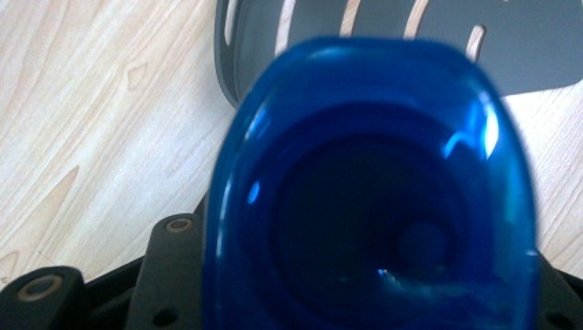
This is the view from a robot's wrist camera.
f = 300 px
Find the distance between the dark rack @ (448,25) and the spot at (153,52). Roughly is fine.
8 inches
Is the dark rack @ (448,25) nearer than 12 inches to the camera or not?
yes
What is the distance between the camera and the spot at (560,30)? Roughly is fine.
7 inches
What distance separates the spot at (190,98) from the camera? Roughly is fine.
8 inches
